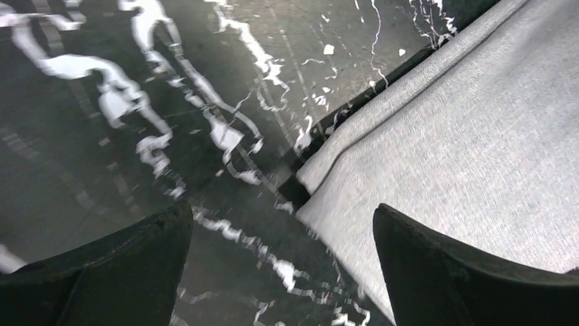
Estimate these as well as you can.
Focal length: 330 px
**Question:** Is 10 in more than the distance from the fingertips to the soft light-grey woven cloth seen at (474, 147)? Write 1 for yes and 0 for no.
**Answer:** 1

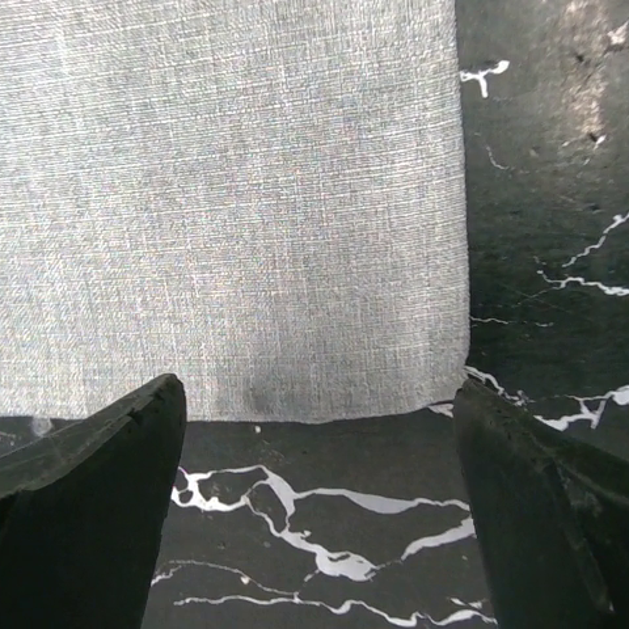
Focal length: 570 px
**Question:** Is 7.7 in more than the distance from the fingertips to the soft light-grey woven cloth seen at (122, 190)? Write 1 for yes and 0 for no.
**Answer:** 1

